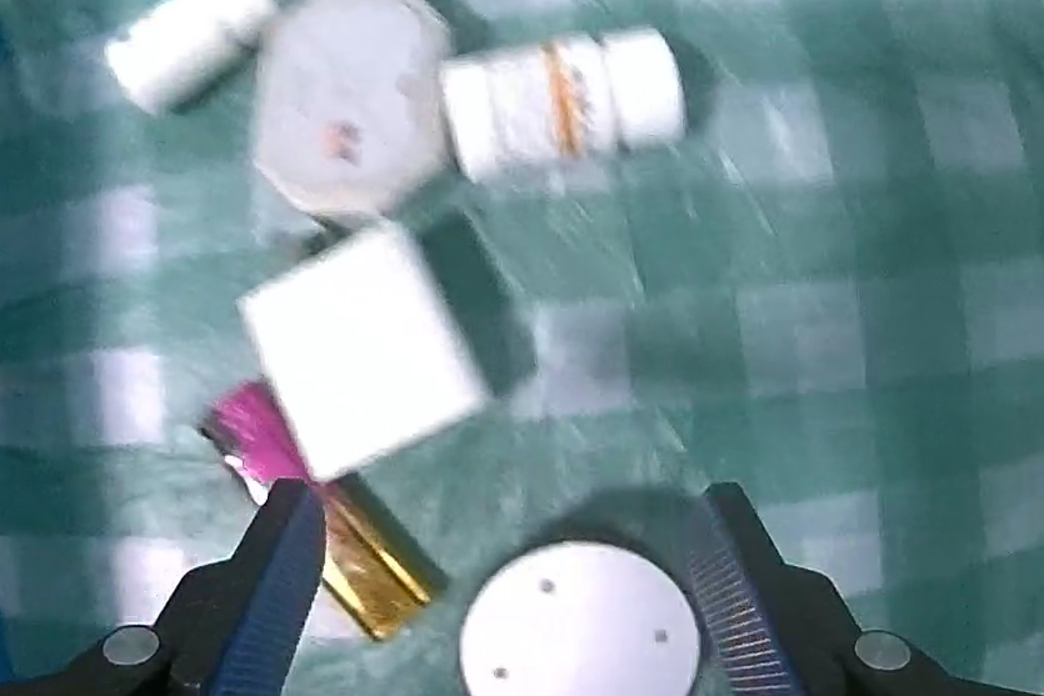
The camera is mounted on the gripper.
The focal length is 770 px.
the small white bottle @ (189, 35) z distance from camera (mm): 198
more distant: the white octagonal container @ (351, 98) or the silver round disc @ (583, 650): white octagonal container
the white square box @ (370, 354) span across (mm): 49
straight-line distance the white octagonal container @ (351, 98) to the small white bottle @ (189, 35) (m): 0.05
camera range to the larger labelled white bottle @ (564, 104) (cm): 18
